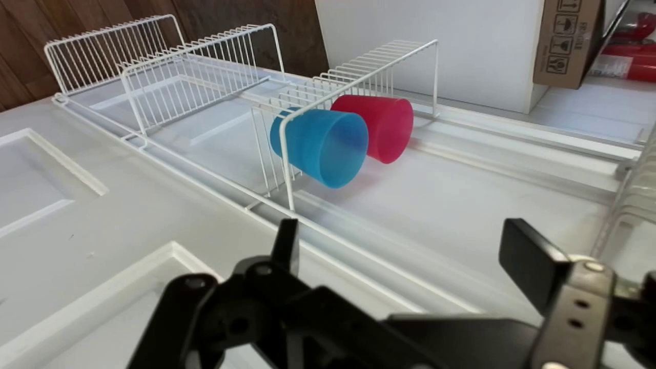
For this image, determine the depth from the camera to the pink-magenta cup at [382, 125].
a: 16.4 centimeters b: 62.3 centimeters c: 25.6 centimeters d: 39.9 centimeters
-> d: 39.9 centimeters
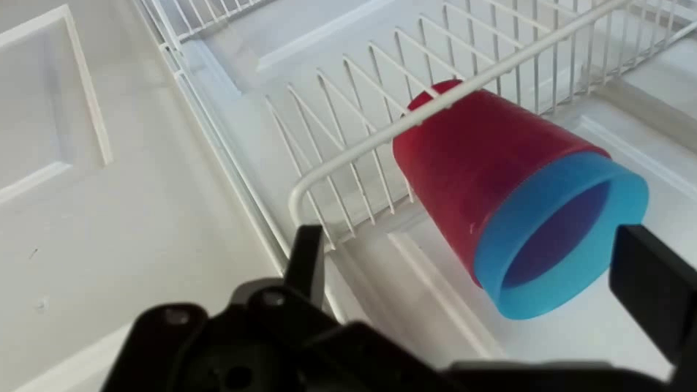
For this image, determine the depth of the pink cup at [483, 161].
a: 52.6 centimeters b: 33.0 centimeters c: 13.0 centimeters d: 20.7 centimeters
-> d: 20.7 centimeters
